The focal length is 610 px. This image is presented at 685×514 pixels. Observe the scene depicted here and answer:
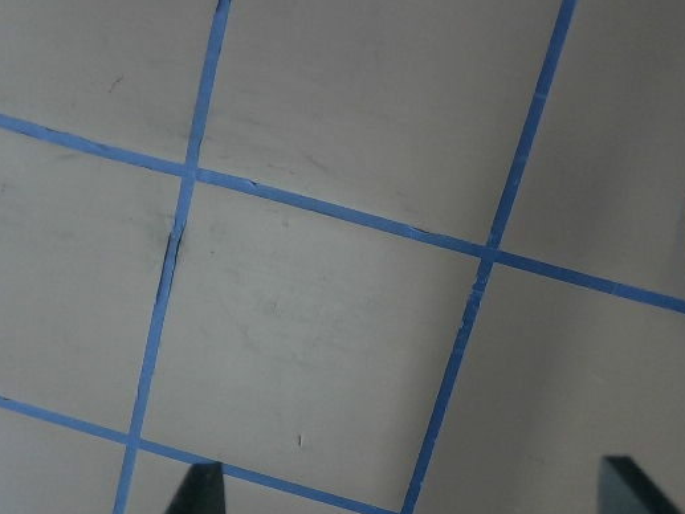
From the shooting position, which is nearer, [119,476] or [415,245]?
[415,245]

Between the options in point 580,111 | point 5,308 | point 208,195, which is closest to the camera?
point 580,111

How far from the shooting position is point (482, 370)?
0.48 metres

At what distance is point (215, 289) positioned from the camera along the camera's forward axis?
49.6 centimetres

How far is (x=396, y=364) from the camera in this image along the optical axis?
0.49 m

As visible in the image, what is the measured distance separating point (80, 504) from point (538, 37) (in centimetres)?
54.2

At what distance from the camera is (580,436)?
1.592ft

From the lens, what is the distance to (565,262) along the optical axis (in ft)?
1.51

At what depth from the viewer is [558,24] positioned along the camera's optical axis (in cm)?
42.8

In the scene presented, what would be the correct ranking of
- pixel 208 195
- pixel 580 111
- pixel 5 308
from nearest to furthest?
pixel 580 111, pixel 208 195, pixel 5 308

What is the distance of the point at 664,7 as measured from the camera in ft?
1.37

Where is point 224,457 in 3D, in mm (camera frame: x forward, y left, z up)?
(525, 100, -170)

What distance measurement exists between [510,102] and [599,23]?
80 millimetres

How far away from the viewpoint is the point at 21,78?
480 millimetres

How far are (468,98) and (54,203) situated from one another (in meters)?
0.33

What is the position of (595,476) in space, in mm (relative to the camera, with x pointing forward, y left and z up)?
(490, -204, -177)

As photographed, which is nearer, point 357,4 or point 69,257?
point 357,4

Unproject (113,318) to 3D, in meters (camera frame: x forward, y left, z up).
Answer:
(0.511, 0.189, -0.051)

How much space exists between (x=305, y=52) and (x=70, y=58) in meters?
0.18

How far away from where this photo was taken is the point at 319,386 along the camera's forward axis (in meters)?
0.50

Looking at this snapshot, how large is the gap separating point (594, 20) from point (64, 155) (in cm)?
41.1

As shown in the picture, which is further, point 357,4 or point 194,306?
point 194,306
